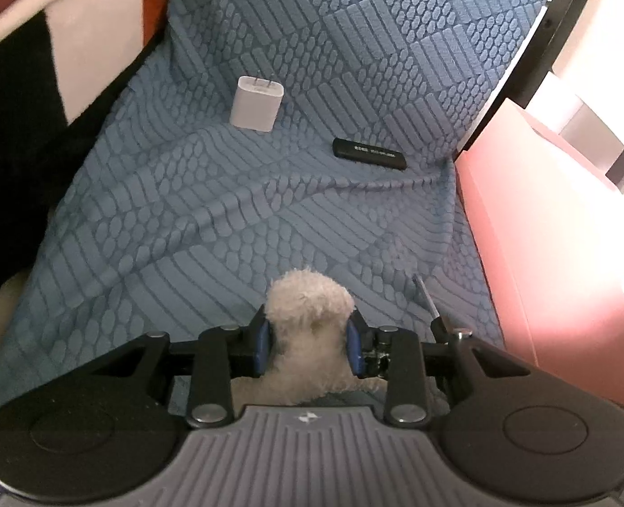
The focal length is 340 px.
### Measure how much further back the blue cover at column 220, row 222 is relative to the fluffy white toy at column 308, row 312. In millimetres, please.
Roughly 93 mm farther from the camera.

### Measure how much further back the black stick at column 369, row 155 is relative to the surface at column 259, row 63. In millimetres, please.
Roughly 42 mm farther from the camera.

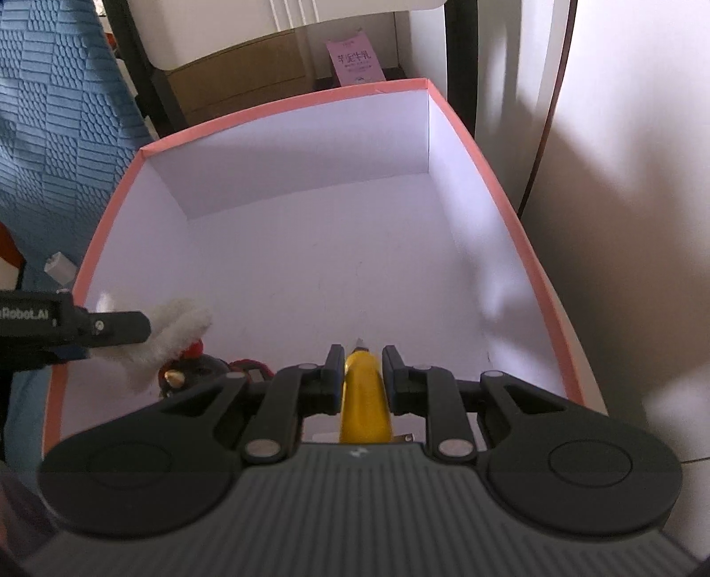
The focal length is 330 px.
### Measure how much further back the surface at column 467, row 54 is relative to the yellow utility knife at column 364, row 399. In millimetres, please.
Roughly 167 mm farther from the camera.

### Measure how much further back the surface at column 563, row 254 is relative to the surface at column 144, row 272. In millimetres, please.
Roughly 80 mm farther from the camera.

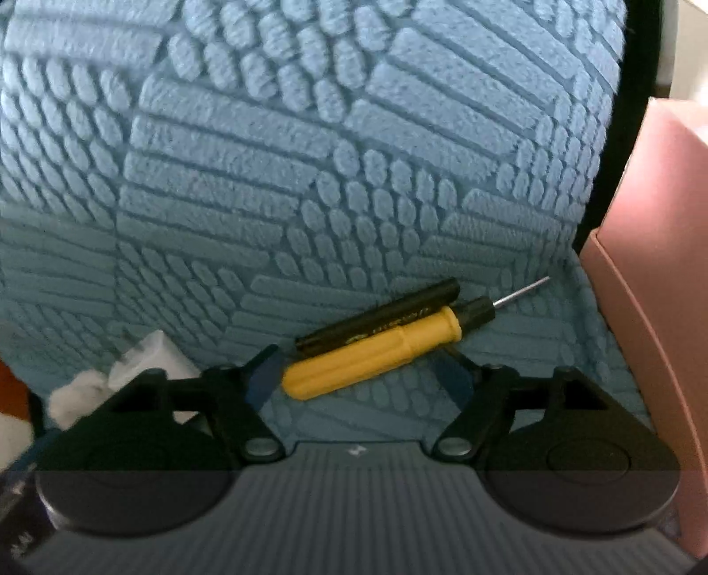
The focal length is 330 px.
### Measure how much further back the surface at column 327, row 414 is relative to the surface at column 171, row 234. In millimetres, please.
Roughly 50 mm farther from the camera.

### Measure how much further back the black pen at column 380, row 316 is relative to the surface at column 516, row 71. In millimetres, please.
Roughly 62 mm farther from the camera.

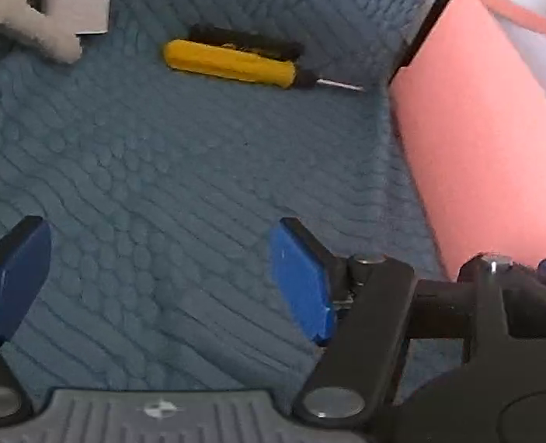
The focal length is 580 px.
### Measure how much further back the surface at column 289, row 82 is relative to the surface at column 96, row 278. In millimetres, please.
Roughly 147 mm farther from the camera.

